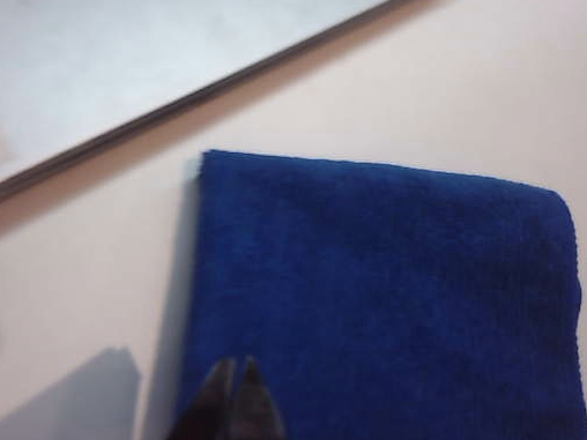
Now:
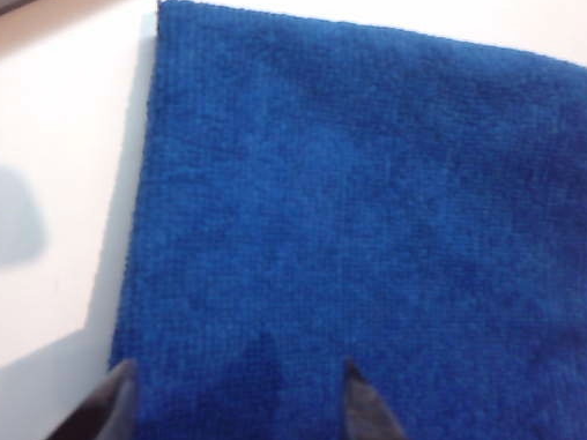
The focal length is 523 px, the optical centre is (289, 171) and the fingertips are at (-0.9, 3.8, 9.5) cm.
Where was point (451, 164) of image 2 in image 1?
[439, 272]
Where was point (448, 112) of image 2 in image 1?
[432, 229]
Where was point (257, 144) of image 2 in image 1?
[279, 266]
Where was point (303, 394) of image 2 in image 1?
out of view
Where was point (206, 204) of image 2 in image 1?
[243, 319]
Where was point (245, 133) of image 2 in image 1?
[270, 257]
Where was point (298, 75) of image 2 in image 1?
[310, 206]
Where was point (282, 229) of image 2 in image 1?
[302, 336]
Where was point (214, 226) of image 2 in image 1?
[249, 337]
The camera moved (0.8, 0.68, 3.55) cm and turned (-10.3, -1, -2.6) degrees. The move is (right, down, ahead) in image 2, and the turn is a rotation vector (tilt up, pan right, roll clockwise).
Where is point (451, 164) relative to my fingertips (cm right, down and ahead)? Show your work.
In image 1: (439, 272)
Lens distortion: small
With the camera's turn undone = (439, 272) rotated by (10.3, 1, 2.6) degrees = (443, 184)
Disparity in y = 184 - 164 = 20 px
Pixels from centre = 184 - 171 = 13 px
Depth = (focal length * move down - pixels from centre * move ahead) / disparity = (523 * 0.68 - 13 * 3.55) / 20 = (355.64 - 46.15) / 20 = 309.49 / 20 = 15.5 cm
Right of the camera = (x - centre x) * depth / focal length = (451 - 289) * 15.5 / 523 = 4.8 cm
Down from the camera = (y - centre y) * depth / focal length = (164 - 171) * 15.5 / 523 = -0.2 cm
Offset = (right, down, depth) - fingertips = (4.8, -0.2, 15.5) - (-0.9, 3.8, 9.5) = (5.7, -4.0, 6.0) cm
Between the fingers? no
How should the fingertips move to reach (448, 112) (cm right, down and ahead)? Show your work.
In image 1: (432, 229)
Lens distortion: small
With the camera's turn undone = (432, 229) rotated by (10.3, 1, 2.6) degrees = (441, 141)
Disparity in y = 141 - 112 = 29 px
Pixels from centre = 141 - 171 = -30 px
Depth = (focal length * move down - pixels from centre * move ahead) / disparity = (523 * 0.68 - (-30) * 3.55) / 29 = (355.64 - (-106.5)) / 29 = 462.14 / 29 = 15.9 cm
Right of the camera = (x - centre x) * depth / focal length = (448 - 289) * 15.9 / 523 = 4.8 cm
Down from the camera = (y - centre y) * depth / focal length = (112 - 171) * 15.9 / 523 = -1.8 cm
Offset = (right, down, depth) - fingertips = (4.8, -1.8, 15.9) - (-0.9, 3.8, 9.5) = (5.7, -5.6, 6.4) cm
Between the fingers? no
